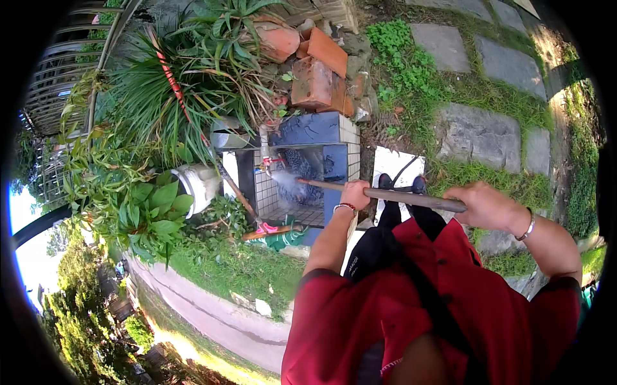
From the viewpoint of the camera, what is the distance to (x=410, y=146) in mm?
1166

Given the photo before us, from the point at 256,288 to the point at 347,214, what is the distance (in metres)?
1.745

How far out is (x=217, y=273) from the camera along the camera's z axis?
6.578 ft

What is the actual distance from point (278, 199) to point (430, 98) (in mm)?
1258

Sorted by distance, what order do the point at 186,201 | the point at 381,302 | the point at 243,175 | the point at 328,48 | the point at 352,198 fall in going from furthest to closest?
1. the point at 243,175
2. the point at 186,201
3. the point at 328,48
4. the point at 352,198
5. the point at 381,302

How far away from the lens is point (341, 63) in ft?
2.415

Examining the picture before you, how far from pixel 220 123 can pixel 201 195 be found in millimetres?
452

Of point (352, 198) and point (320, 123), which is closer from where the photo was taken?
point (352, 198)

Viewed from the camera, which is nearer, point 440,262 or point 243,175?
point 440,262

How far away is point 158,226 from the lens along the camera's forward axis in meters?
0.683

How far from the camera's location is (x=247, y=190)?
3.709 ft

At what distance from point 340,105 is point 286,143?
0.942 ft

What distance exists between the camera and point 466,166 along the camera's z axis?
108.8 cm

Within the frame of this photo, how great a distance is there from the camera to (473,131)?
3.410 ft

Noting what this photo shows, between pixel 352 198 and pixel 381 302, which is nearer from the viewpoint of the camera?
pixel 381 302

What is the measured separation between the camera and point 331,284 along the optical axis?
11.72 inches

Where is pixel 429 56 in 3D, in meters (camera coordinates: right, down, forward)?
(0.821, -0.956, 0.957)

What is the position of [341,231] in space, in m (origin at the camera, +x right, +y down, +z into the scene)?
(0.070, 0.093, 0.461)

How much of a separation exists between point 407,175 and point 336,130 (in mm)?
792

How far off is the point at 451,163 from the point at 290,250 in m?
1.397

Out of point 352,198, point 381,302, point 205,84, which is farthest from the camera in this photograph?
point 205,84

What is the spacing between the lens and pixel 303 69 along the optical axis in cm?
67.6

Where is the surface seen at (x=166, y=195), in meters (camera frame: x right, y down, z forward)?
(-0.675, 0.013, 0.733)
